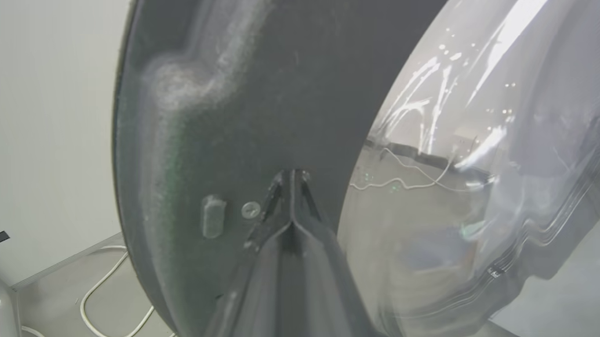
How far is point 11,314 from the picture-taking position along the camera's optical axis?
635mm

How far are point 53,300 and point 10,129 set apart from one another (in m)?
0.466

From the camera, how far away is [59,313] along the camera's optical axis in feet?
2.317

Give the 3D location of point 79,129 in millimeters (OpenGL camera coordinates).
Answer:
(-588, 103, -732)

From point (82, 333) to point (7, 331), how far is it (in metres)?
0.155

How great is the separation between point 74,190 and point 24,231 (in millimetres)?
161

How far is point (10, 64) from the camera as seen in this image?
1.948ft

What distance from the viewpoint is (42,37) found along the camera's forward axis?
0.611m

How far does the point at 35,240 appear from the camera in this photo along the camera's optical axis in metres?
0.762

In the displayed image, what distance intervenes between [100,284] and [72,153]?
1.217 feet

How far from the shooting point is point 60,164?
0.734 meters

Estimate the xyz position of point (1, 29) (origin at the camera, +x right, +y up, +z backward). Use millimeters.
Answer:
(-645, 301, -561)

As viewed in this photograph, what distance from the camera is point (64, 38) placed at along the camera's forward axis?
0.638 meters

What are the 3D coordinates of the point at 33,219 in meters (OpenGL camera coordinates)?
(-0.725, -0.140, -0.740)

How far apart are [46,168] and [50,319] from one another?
1.273ft

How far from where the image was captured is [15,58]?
23.45 inches

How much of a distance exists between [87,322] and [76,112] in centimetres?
53.0

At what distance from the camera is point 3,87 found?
1.968 feet
